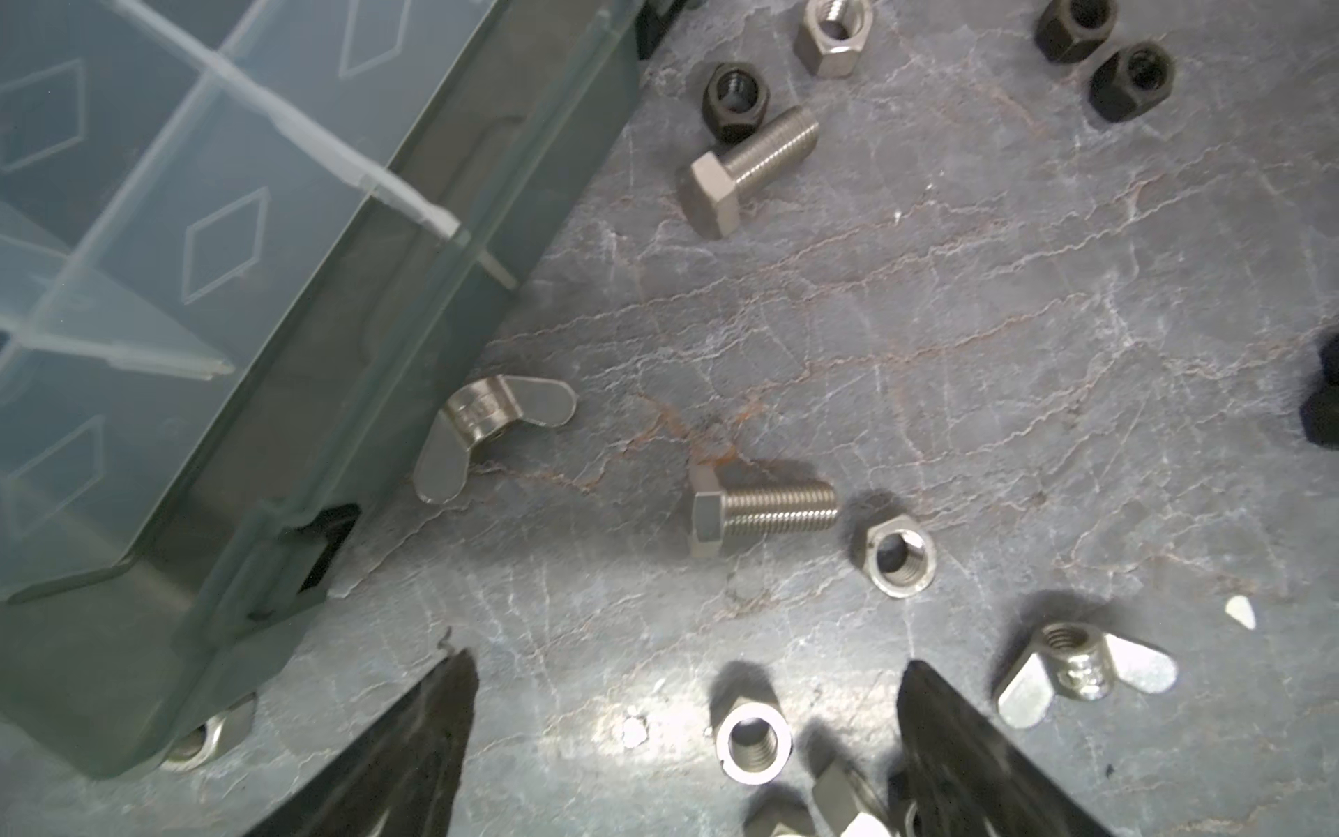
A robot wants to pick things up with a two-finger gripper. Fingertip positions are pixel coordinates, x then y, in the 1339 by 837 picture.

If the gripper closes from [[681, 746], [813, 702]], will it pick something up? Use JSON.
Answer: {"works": true}

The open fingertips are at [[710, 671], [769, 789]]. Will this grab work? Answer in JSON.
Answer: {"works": true}

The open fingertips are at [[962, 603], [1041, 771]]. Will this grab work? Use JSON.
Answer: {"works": false, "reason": "slips"}

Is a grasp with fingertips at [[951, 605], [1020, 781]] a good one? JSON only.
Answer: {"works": false, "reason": "misses"}

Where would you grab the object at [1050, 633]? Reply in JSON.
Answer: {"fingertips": [[1045, 591], [1093, 720]]}

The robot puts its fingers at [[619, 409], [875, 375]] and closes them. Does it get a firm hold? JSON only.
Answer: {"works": false, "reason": "misses"}

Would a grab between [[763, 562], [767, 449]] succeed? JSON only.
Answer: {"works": true}

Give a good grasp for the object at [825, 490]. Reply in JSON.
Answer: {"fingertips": [[761, 564], [763, 451]]}

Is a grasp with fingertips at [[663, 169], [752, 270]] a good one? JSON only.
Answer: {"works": true}

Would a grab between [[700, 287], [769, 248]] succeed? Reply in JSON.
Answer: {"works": false, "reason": "slips"}

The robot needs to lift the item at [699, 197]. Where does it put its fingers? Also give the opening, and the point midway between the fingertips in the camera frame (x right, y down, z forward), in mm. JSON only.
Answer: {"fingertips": [[671, 245], [750, 186]], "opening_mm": 34, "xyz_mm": [9, -64, 163]}

